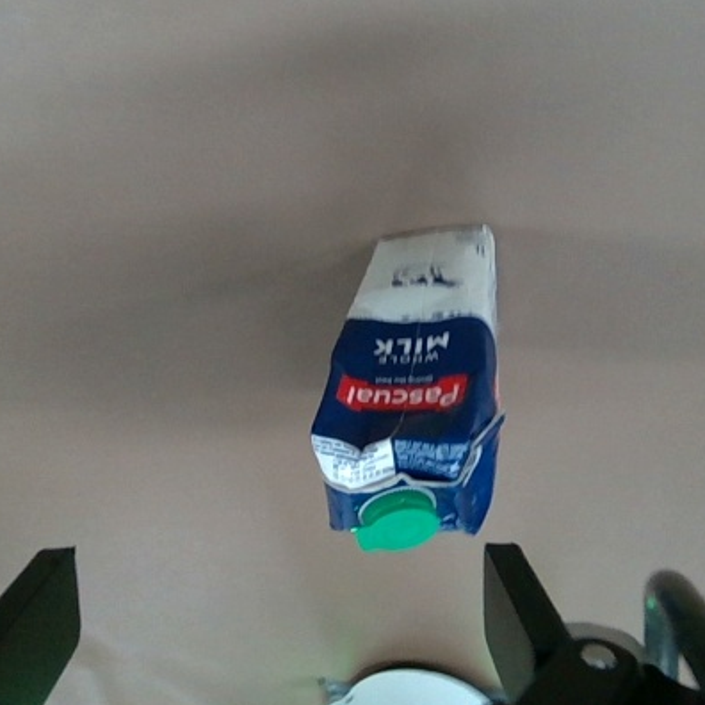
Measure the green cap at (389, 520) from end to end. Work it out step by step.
Real span: about 3.1 cm
Edges: (362, 520), (438, 520)
Span in the image = 438 - 362 = 76 px
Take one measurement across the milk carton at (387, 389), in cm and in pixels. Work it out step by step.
Real span: about 7.2 cm
Edges: (326, 392), (495, 385)
Span in the image = sqrt((495 - 326)^2 + (392 - 385)^2) = 169 px
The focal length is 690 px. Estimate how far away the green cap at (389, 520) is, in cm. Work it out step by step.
Depth = focal length * real span / span in the image = 690 * 3.1 / 76 = 28.1 cm
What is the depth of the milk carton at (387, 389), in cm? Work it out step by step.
Depth = focal length * real span / span in the image = 690 * 7.2 / 169 = 29.4 cm
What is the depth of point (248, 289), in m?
0.479
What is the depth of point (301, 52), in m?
0.397
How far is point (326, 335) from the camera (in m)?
0.484
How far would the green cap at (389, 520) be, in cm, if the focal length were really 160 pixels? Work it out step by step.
Depth = focal length * real span / span in the image = 160 * 3.1 / 76 = 6.5 cm
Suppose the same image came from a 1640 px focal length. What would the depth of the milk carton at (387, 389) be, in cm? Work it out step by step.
Depth = focal length * real span / span in the image = 1640 * 7.2 / 169 = 69.9 cm
